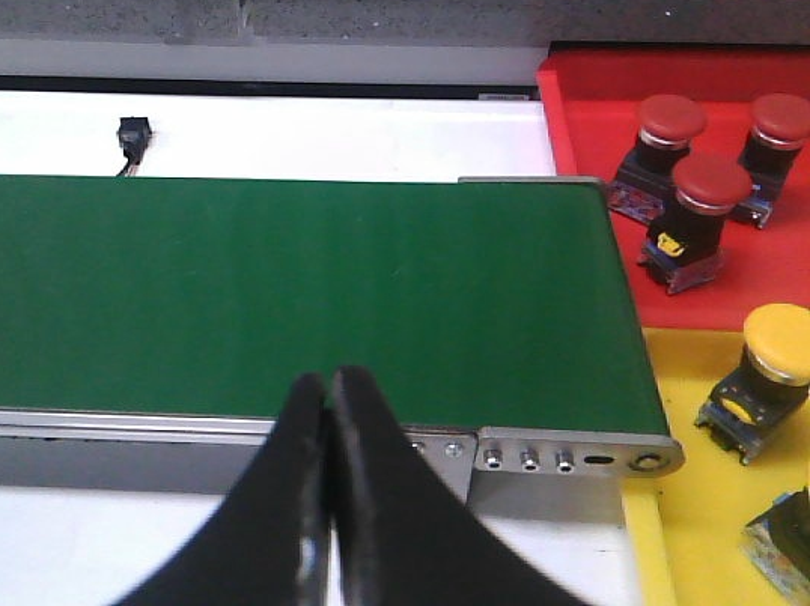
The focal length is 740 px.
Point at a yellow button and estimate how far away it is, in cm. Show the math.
Pixel: (771, 349)
Edge pixels: (776, 304), (776, 381)
Span in pixels = 381 - 304 = 77 px
Actual span: about 3.4 cm
Depth = focal length * actual span / span in pixels = 740 * 3.4 / 77 = 32.7 cm
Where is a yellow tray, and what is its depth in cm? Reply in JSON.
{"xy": [690, 364], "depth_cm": 38.6}
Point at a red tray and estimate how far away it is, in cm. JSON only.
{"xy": [583, 110], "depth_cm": 55.3}
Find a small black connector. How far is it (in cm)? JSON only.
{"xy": [130, 137], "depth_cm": 53.6}
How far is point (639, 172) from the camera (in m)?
0.447
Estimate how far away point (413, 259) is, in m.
0.366
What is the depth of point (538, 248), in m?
0.368
